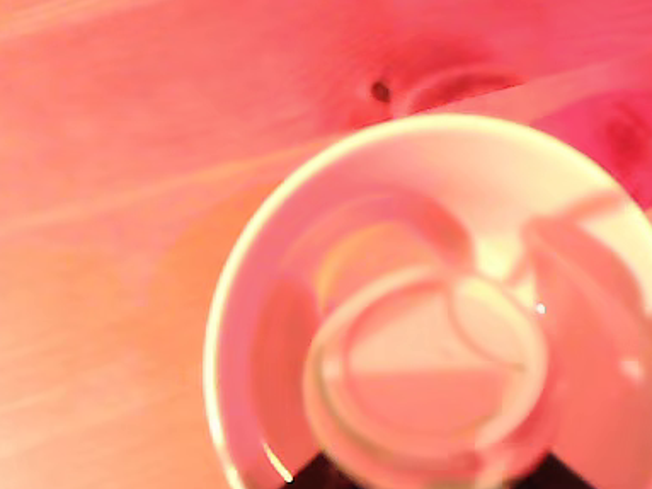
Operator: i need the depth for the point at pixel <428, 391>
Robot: 10.0 cm
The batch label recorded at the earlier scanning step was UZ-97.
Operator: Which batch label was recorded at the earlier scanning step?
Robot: The batch label recorded was UZ-97.
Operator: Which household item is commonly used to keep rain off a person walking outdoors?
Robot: An umbrella
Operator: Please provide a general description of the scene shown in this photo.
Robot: The photo is a blurry close-up, strongly tinted in pink and orange, of a round, pale-rimmed dish on a wooden surface. A smaller round object with a raised rim sits within the dish. Dark shapes are visible at the bottom edge of the image.
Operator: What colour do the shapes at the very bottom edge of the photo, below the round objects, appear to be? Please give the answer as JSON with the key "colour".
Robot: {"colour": "black"}
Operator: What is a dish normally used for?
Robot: Holding or serving food
